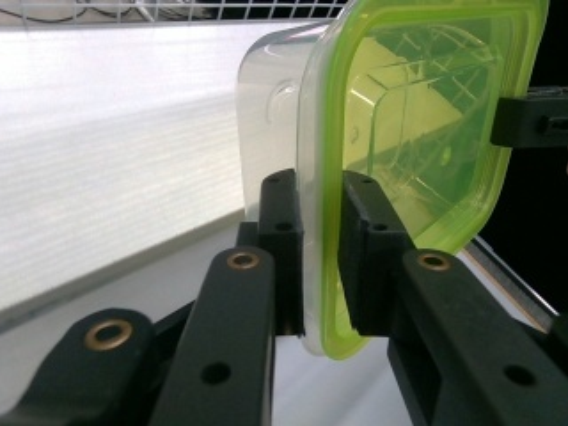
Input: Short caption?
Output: Robot gripper holding a green-rimmed clear container
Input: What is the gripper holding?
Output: It is holding a clear plastic container with a bright green rim.
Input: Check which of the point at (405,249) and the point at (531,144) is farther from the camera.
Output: the point at (531,144)
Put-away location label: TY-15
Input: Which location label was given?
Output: The location label is TY-15.
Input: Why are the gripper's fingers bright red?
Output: They're black, not red.
